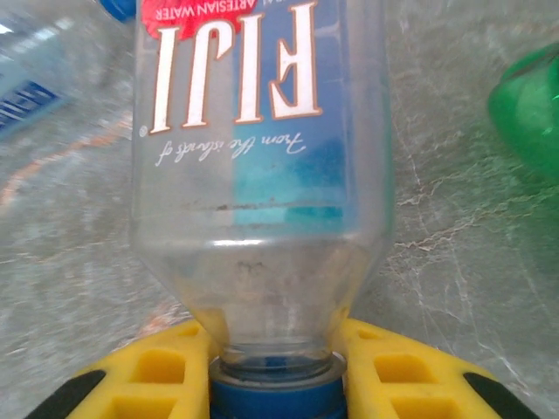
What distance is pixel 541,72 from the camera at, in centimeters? 9.4 cm
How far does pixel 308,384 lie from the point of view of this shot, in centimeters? 6.4 cm
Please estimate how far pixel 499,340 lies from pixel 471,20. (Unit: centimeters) 13.5 cm
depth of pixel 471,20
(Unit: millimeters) 151 mm
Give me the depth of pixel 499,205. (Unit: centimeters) 13.5 cm
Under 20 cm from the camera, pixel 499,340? yes
